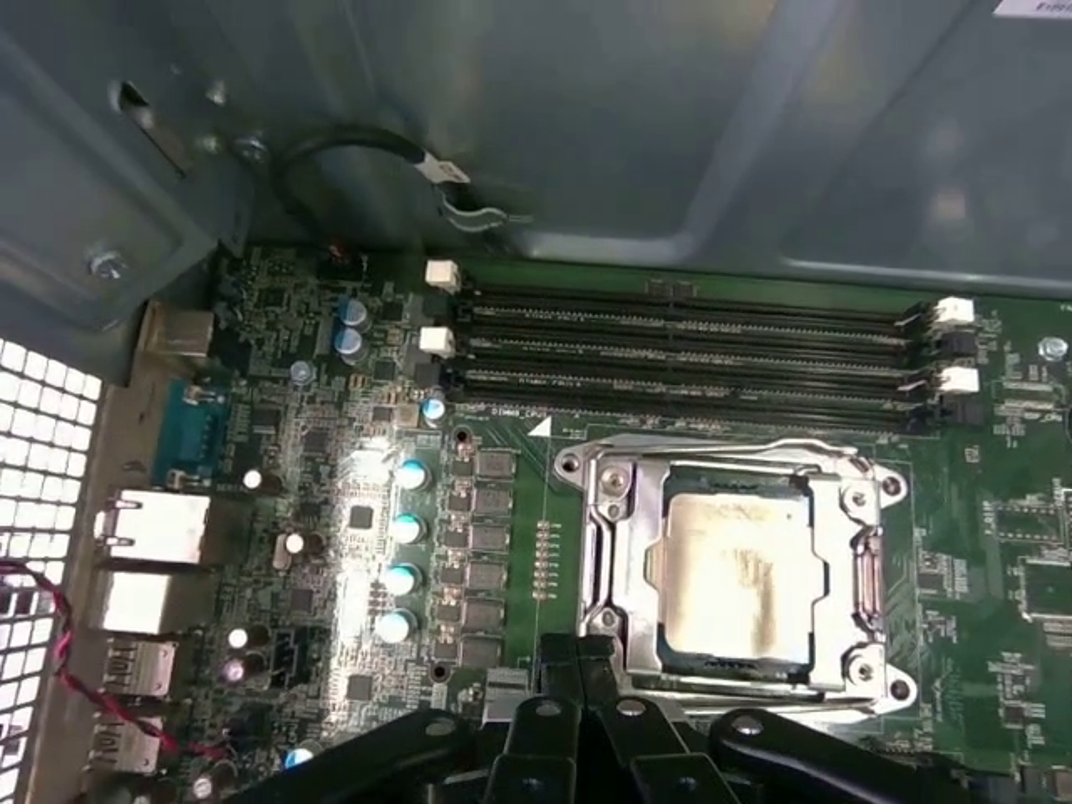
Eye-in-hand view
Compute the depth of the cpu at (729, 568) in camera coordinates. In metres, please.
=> Looks like 0.181 m.
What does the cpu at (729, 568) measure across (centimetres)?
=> Around 4.7 cm across.
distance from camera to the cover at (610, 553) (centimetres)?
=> That's 18.5 cm.
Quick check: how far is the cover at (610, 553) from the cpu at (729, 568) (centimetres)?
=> About 3.2 cm, straight-line.
